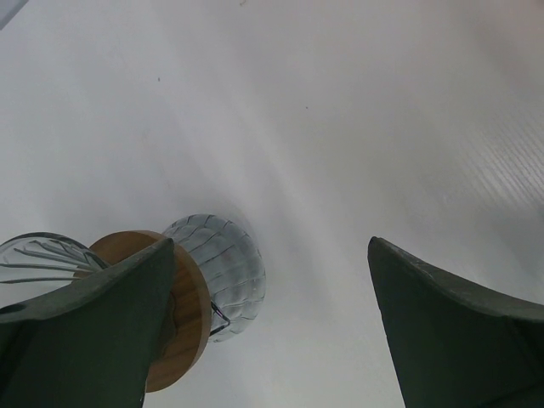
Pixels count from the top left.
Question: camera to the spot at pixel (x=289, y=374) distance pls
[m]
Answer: Estimated at 0.283m.

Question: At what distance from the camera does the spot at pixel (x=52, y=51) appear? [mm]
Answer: 355mm from the camera.

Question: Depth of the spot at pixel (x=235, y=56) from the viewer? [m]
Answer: About 0.295m from the camera.

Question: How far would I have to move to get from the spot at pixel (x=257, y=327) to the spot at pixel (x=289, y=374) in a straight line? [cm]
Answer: ~4.7cm

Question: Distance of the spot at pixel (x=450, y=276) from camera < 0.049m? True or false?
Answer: False

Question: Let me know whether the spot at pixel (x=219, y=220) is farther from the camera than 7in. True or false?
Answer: True

